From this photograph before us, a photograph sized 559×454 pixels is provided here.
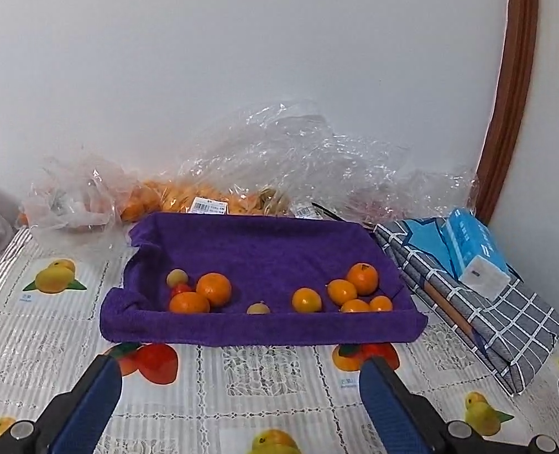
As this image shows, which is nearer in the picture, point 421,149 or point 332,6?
point 332,6

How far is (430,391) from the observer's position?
318 mm

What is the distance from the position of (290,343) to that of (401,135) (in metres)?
0.507

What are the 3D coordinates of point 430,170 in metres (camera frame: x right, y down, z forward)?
(0.344, -0.135, 0.711)

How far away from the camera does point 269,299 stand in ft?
1.326

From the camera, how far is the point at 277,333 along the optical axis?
1.114 feet

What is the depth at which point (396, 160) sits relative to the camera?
2.168ft

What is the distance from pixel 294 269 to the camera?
0.466 m

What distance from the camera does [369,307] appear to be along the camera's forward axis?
382 mm

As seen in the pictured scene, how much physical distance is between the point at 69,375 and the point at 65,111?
0.470 metres

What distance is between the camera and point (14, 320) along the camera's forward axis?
29.1 centimetres

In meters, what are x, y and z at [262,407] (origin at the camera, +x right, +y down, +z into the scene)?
(-0.012, 0.163, 0.277)

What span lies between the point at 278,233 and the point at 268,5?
0.398 metres

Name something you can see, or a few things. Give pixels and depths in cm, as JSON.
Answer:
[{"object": "purple towel-lined tray", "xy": [263, 327], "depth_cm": 33.5}, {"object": "fruit-print tablecloth", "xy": [158, 443], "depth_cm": 22.4}]

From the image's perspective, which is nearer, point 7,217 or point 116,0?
point 116,0

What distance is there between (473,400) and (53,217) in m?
0.541

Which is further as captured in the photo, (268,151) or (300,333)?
(268,151)

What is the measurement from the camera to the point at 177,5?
1.537 feet
